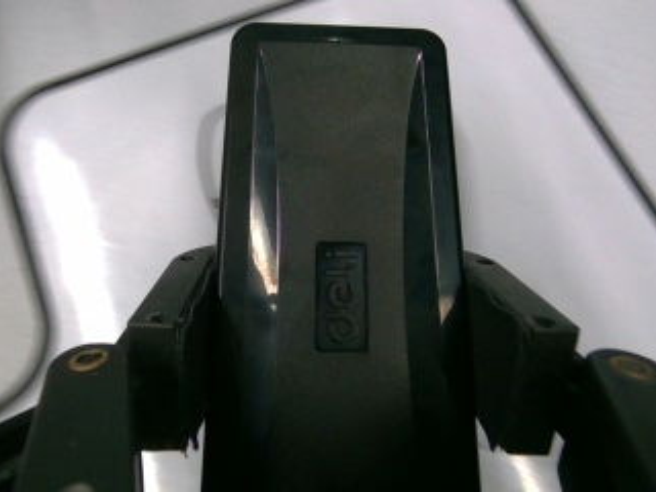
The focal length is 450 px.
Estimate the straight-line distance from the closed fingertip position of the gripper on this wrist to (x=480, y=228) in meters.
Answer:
0.046

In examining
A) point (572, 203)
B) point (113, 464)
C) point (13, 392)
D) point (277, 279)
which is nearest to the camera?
point (113, 464)

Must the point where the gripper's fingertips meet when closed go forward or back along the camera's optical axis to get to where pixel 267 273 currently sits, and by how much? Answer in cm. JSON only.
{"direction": "back", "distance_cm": 3.7}

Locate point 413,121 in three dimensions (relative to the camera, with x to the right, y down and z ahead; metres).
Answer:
(0.015, -0.023, 0.084)

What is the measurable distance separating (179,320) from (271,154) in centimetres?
3.5

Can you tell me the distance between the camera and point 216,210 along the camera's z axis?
4.65 inches

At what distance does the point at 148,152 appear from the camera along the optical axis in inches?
4.74

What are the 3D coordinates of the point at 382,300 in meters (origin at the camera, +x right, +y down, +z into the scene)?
(0.009, 0.009, 0.076)

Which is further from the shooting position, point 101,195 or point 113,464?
point 101,195

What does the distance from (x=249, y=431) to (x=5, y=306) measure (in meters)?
0.082

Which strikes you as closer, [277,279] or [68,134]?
[277,279]

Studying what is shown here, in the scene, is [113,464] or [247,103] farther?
[247,103]

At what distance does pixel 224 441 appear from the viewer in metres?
0.071

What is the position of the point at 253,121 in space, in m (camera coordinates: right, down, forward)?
(-0.014, -0.023, 0.082)

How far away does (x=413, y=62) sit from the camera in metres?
0.087

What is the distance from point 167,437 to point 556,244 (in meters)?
0.109

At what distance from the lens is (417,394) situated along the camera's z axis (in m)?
0.073

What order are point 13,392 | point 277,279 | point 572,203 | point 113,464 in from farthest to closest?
point 572,203, point 13,392, point 277,279, point 113,464

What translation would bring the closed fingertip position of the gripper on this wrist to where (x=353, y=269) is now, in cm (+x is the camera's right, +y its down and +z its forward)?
(0.7, -0.2, -3.6)

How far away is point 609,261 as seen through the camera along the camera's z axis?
0.126m

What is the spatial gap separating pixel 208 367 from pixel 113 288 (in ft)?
0.171

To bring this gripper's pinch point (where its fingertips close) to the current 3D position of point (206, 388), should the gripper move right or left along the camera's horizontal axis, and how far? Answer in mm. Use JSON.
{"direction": "left", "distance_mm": 18}

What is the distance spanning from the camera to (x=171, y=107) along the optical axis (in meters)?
0.125

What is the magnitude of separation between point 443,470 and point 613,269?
0.277 ft

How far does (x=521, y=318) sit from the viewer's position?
67mm

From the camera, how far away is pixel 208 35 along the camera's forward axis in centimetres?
13.2
